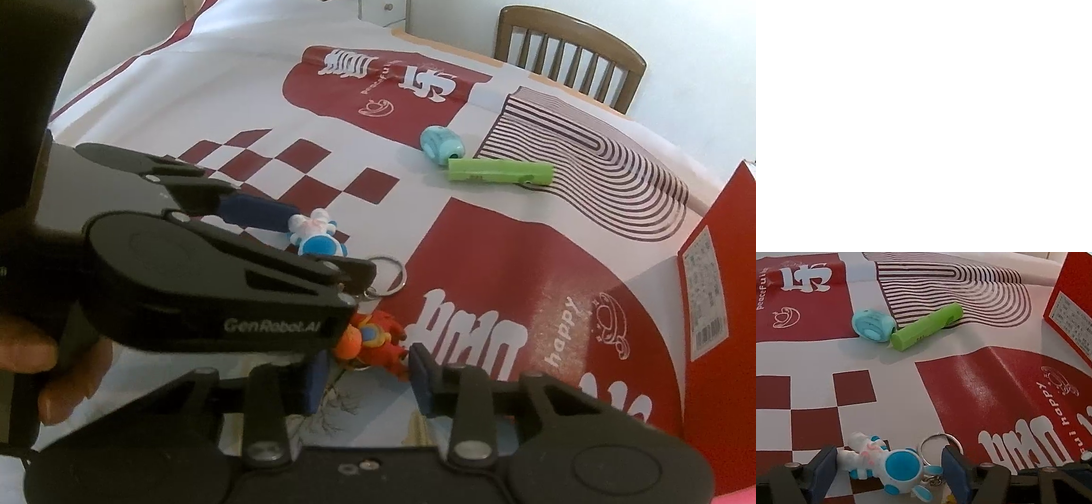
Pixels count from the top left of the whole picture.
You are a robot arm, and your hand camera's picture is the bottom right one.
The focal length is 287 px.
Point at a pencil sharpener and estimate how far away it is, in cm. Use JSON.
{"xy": [872, 323], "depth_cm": 23.9}
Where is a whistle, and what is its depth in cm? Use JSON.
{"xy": [927, 327], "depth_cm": 25.1}
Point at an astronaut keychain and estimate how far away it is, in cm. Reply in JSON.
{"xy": [883, 464], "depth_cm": 14.5}
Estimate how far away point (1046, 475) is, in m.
0.09
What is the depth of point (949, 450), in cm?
13.3
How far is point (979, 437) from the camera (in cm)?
18.9
